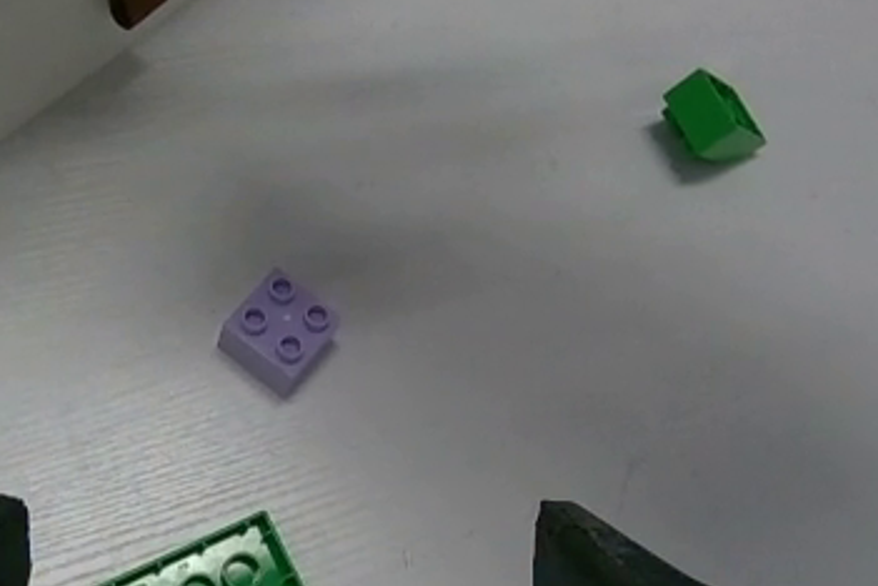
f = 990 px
> If the photo were cut vertically halfway between the chunkier dark green brick located at (706, 111) and the small green brick located at (226, 582), would the chunkier dark green brick located at (706, 111) be on the right or left piece?
1. left
2. right
2. right
> A curtain drawn across the picture starting from the left side would cover which first, the chunkier dark green brick located at (706, 111) or the small green brick located at (226, 582)?
1. the small green brick
2. the chunkier dark green brick
1. the small green brick
